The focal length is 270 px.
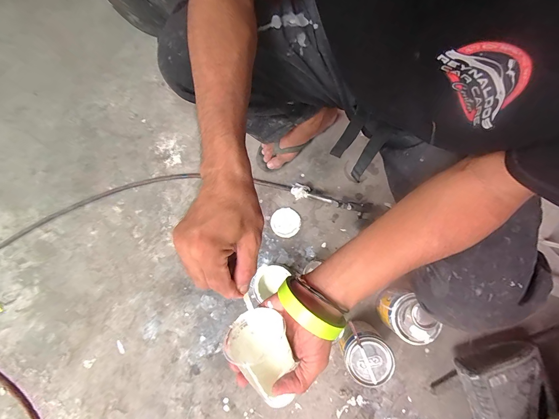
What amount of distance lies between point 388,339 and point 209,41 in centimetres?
75.5

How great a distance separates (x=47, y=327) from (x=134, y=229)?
334 millimetres

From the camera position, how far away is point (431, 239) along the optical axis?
293mm

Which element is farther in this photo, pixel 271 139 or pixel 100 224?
pixel 100 224

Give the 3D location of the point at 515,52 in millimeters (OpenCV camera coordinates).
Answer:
(172, -115, 198)

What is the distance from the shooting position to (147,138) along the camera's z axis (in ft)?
2.704

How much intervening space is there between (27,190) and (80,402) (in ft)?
2.003

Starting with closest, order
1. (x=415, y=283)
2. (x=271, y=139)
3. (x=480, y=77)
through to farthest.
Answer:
(x=480, y=77)
(x=415, y=283)
(x=271, y=139)

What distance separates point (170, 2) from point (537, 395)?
4.006ft

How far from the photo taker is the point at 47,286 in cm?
75.7

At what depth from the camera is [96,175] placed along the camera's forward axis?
807 mm

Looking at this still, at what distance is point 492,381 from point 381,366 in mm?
241

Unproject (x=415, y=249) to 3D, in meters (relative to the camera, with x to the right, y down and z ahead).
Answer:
(0.150, 0.044, 0.299)

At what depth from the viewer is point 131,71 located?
0.830 m

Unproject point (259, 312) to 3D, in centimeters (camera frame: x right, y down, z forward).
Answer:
(-2.5, 13.1, 34.4)

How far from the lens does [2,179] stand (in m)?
0.797

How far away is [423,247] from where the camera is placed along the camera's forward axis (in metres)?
0.296

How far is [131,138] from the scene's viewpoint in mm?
829

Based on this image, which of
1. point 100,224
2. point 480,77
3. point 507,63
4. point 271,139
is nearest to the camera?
point 507,63

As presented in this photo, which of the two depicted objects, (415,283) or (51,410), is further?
(51,410)

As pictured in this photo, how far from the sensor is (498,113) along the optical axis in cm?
21.9

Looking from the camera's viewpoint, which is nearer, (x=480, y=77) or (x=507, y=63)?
(x=507, y=63)

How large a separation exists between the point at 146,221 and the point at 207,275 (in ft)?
1.994
